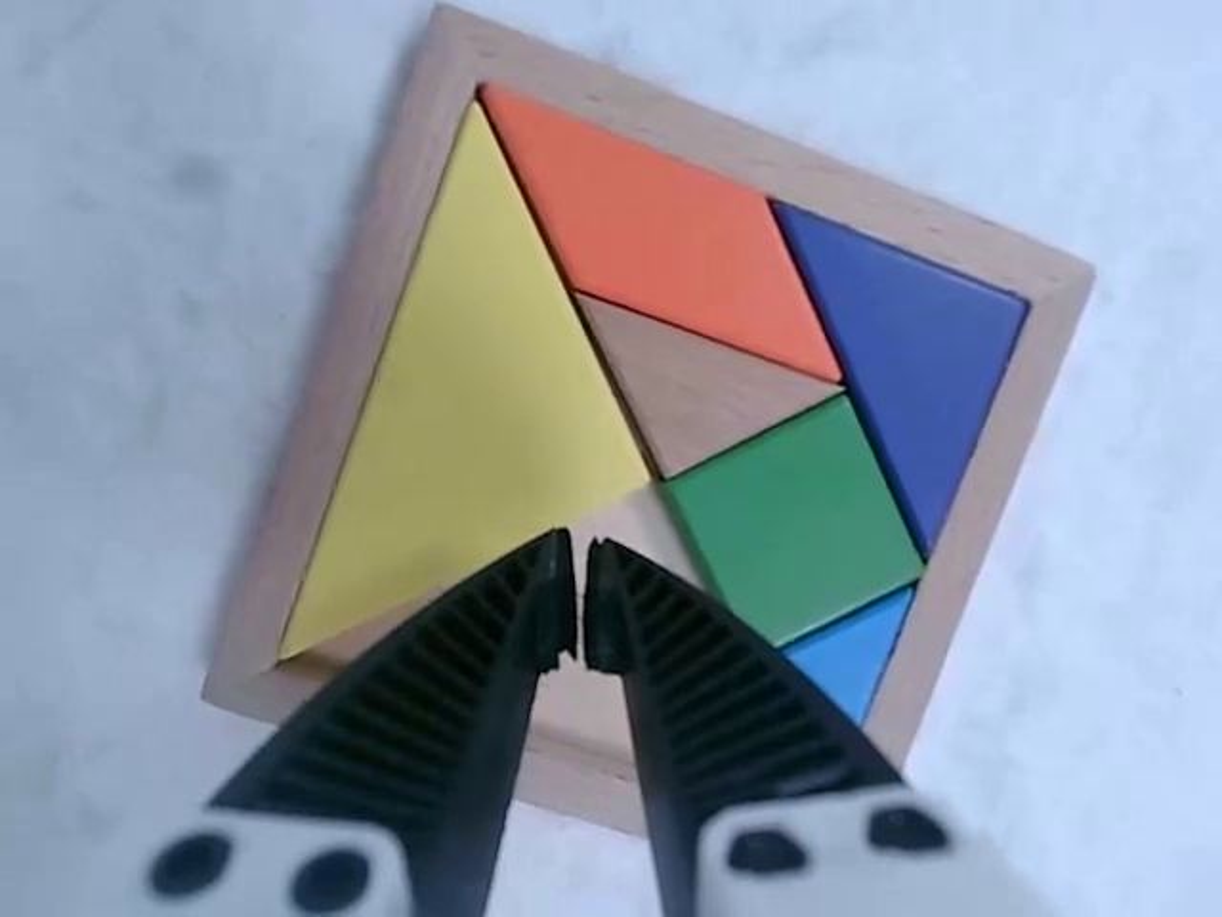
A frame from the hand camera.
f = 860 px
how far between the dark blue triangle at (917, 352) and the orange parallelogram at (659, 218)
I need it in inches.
Approximately 2.0 in.
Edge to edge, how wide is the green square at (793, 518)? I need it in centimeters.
Approximately 3.6 cm.
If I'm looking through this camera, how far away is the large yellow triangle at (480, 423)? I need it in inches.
Approximately 6.0 in.
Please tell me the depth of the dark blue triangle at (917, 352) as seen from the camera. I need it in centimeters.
Approximately 15.4 cm.
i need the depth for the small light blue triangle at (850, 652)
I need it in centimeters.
Approximately 15.6 cm.
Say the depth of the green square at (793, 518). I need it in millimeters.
Approximately 153 mm.
